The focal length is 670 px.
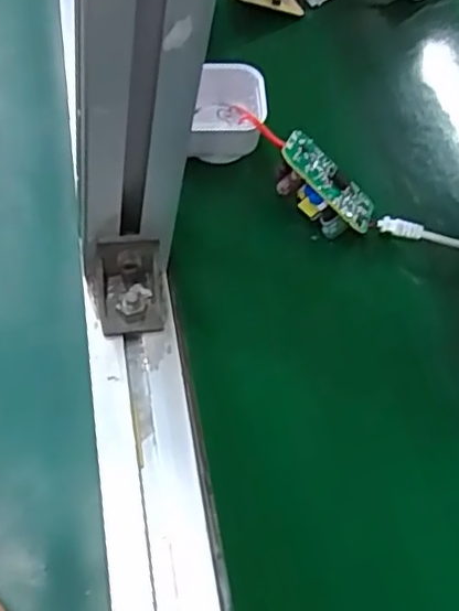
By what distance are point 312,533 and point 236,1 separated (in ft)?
1.12

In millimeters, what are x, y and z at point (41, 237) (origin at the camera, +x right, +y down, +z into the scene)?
(-93, -34, 326)

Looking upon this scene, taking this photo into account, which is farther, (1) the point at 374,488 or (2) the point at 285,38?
(2) the point at 285,38

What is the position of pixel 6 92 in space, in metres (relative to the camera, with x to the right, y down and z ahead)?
(-0.128, -0.123, 0.376)

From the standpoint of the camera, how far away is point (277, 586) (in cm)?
38.4

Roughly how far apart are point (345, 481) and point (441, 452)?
5.8 cm

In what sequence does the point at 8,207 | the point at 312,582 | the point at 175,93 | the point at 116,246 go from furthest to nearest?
the point at 312,582 > the point at 8,207 > the point at 116,246 > the point at 175,93

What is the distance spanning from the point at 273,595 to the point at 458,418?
14.6 cm

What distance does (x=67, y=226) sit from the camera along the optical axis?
329mm

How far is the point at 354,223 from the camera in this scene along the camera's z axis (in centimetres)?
35.0

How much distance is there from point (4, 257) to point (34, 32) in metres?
0.16

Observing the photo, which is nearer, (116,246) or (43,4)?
(116,246)

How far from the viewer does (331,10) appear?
49.0 cm

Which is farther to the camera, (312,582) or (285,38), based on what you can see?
(285,38)

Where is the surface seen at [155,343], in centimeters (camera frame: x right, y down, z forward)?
(-3.4, 1.7, 30.4)

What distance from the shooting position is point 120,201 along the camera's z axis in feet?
0.92

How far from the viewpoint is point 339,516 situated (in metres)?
0.39

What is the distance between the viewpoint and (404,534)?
0.39 metres

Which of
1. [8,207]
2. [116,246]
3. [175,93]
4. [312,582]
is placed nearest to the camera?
[175,93]

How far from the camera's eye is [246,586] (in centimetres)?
38.1

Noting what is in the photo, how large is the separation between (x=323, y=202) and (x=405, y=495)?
0.583 ft

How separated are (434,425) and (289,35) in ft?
0.95

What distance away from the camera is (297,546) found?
0.39m
